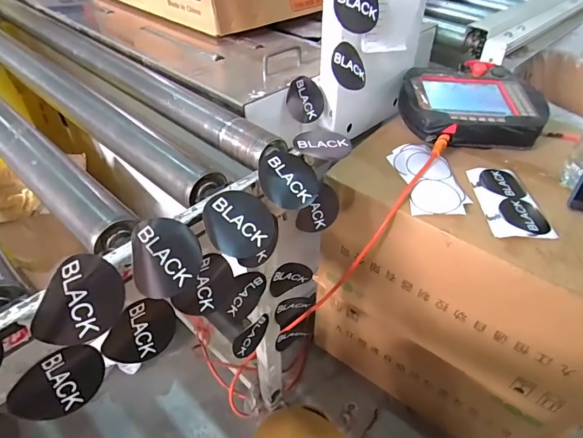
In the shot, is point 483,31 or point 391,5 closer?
point 391,5

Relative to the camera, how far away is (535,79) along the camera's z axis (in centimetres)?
136.3

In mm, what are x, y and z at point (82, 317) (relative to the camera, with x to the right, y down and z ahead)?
(-182, 86, 347)

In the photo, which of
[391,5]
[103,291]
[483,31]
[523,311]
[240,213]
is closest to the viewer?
[103,291]

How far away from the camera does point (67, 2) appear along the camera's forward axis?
3.686 ft

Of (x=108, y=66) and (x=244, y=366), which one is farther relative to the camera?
(x=244, y=366)

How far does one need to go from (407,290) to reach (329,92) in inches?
15.15

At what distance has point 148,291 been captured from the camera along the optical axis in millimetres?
364

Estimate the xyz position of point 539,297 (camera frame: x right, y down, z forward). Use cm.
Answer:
(35.0, 11.0, 51.6)

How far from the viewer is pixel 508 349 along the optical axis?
23.97 inches

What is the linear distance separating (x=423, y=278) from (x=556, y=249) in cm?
20.3

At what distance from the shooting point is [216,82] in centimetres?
76.7

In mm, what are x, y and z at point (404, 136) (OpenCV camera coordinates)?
(226, -164, 752)

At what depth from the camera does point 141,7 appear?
0.94m

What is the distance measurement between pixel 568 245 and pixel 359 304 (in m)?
0.40

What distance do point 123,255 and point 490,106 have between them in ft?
2.41

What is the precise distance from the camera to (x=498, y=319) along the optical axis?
0.59m

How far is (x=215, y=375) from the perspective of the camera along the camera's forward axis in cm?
96.3

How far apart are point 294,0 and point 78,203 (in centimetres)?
68.1

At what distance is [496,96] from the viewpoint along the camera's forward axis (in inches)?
30.30

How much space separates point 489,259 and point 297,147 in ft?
1.07

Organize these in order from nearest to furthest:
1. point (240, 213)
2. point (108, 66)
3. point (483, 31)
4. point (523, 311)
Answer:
1. point (240, 213)
2. point (523, 311)
3. point (108, 66)
4. point (483, 31)

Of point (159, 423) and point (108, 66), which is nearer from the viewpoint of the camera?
point (108, 66)
